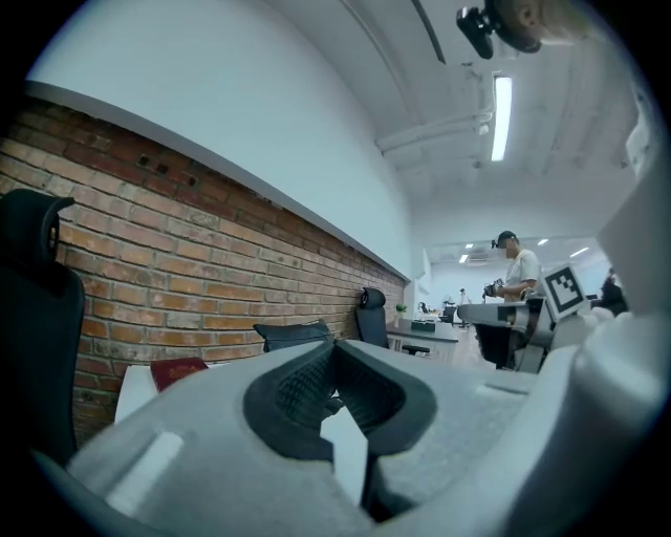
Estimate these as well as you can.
In this image, the depth of the spot at pixel <372, 300> is roughly 3.9 feet.
The estimated depth of the spot at pixel <398, 303> from the camera is 7.8 feet.
The spot at pixel <237, 335> has a depth from the camera of 1.7 feet.
The depth at the spot at pixel <468, 213> is 7.4 feet.
Between the spot at pixel <203, 302> and the spot at pixel <374, 279>, the one closer to the camera is the spot at pixel <203, 302>.
The depth of the spot at pixel <384, 336> is 4.2 feet.
